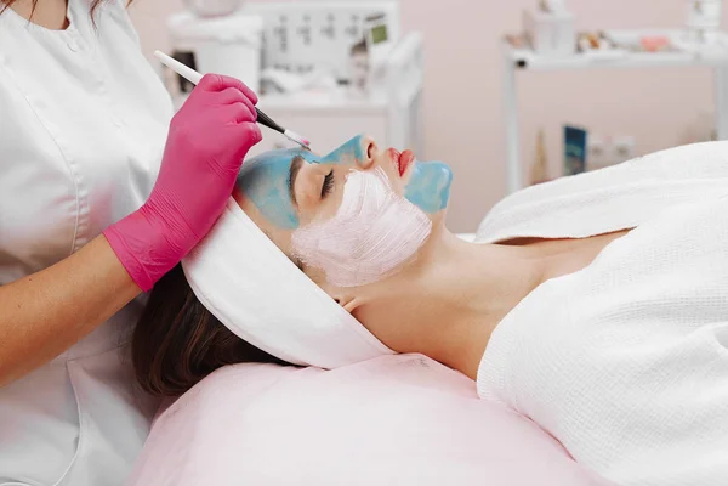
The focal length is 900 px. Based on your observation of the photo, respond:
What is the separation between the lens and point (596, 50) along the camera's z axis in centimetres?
271

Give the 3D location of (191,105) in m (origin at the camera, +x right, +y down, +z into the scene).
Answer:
(-0.22, -0.18, 1.16)

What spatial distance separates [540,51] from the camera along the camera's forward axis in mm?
2717

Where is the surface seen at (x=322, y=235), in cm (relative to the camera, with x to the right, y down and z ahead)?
(-6, -1, 121)

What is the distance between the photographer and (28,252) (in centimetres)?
112

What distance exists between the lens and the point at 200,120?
1.12 meters

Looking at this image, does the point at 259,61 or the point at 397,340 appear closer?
the point at 397,340

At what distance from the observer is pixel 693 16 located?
276 centimetres

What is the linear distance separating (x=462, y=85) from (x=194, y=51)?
3.67 ft

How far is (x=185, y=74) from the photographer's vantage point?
124 cm

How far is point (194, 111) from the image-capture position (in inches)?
45.2

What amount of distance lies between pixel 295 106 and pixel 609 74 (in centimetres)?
131

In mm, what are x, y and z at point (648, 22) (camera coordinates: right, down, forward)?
(1048, -811, 3328)

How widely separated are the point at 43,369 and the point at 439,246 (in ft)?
1.84

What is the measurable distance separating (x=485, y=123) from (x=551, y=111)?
252 mm

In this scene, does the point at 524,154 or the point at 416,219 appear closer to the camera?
the point at 416,219

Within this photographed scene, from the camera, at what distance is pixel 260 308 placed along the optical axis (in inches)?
46.5

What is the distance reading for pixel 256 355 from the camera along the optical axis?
129 cm

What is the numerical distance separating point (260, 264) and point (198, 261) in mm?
83

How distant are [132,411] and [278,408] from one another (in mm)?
311
